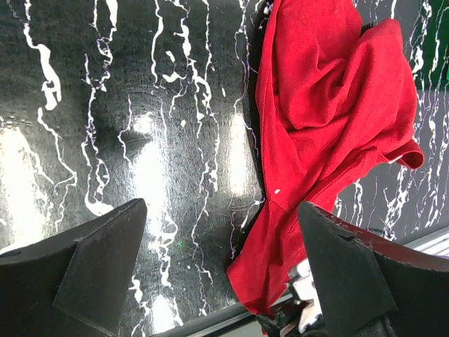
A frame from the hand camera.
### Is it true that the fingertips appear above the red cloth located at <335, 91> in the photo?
no

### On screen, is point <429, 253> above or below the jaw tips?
below

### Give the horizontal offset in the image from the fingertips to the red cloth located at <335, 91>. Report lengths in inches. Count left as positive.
-5.1

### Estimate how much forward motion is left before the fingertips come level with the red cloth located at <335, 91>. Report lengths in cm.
19.7

